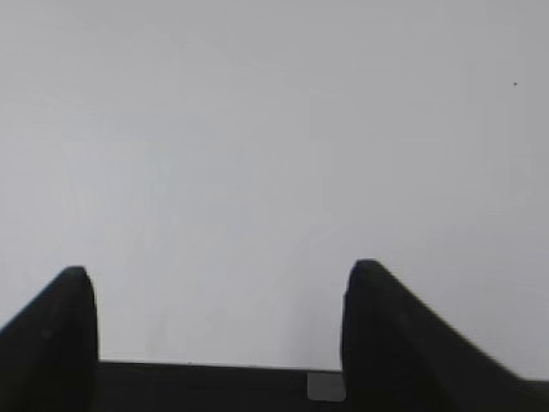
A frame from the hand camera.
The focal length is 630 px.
<question>In the actual world, pixel (203, 313) is how far from pixel (41, 195)? Reply in plain English.</question>
<answer>The actual distance between pixel (203, 313) and pixel (41, 195) is close to 10.3 cm.</answer>
<question>Depth reading at pixel (203, 313)? Reply in plain English.</question>
<answer>In camera coordinates, pixel (203, 313) has a depth of 30.8 cm.</answer>
<question>Guess how far pixel (306, 372) is from the lens. Reply in plain English.</question>
<answer>From the viewpoint of this photo, pixel (306, 372) is 30.8 cm away.</answer>
<question>Work out how far pixel (321, 109) is from pixel (146, 282). Reply in plain English.</question>
<answer>Pixel (321, 109) and pixel (146, 282) are 13.1 cm apart.</answer>
<question>Range to pixel (321, 109)? Reply in plain English.</question>
<answer>In camera coordinates, pixel (321, 109) has a depth of 34.6 cm.</answer>
<question>Compute the depth of pixel (171, 231) in camera coordinates. Reply in plain English.</question>
<answer>The distance between the camera and pixel (171, 231) comes out to 31.9 cm.</answer>
<question>distance camera pixel (146, 282)
Reply in plain English.</question>
<answer>Measured from the camera, pixel (146, 282) is 31.1 cm away.</answer>
